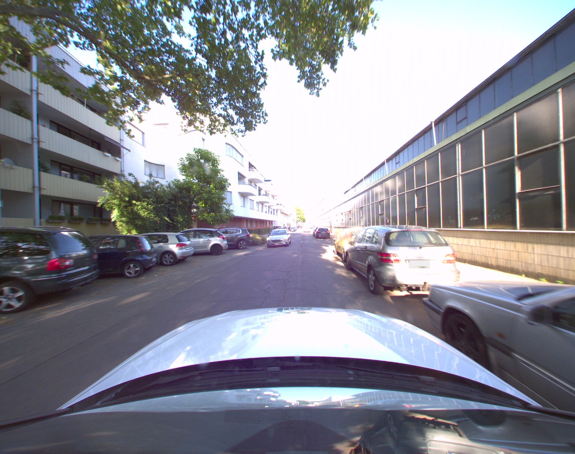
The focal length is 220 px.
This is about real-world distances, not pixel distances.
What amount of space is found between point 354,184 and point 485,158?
126 ft

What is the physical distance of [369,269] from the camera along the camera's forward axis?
5.26 meters

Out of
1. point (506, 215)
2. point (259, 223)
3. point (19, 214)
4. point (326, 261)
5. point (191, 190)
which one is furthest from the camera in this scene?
point (259, 223)

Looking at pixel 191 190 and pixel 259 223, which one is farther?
pixel 259 223

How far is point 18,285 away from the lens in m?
4.49

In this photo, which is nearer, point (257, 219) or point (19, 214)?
point (19, 214)

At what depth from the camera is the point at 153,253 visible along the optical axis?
8.12 meters

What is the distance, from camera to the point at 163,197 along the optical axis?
53.7 feet

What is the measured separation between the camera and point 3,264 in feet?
14.3

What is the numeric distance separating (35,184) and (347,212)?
26.4m

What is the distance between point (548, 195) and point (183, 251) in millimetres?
12107

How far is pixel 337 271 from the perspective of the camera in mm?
7417

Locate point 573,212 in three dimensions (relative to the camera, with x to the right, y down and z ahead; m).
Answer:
(5.90, -0.28, 4.50)

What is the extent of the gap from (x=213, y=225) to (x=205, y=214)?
1.28m

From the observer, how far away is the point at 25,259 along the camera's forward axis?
4.51 meters

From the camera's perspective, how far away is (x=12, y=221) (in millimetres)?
12364

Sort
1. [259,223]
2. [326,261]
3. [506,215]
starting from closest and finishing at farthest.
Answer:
[506,215] < [326,261] < [259,223]

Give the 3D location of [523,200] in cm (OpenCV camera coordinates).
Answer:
(588, -64, 546)

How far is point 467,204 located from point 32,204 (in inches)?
851

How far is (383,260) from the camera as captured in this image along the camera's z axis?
14.6 ft

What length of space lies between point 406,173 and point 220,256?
38.3ft

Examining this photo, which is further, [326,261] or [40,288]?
[326,261]

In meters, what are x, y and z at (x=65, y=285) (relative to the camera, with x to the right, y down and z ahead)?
(-5.01, 1.30, 4.78)
